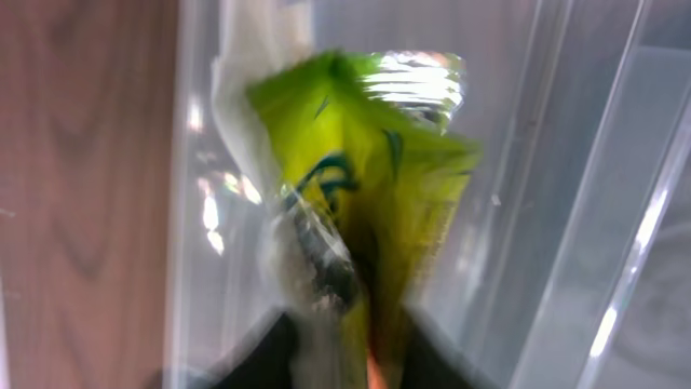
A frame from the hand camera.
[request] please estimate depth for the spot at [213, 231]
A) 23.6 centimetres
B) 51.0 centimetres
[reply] A)
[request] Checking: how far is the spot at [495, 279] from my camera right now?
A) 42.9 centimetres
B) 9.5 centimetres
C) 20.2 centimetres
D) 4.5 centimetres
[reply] C)
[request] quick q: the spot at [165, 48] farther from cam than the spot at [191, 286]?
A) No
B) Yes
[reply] A)
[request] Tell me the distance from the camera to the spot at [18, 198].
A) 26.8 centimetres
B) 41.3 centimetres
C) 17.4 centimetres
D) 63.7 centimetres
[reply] A)
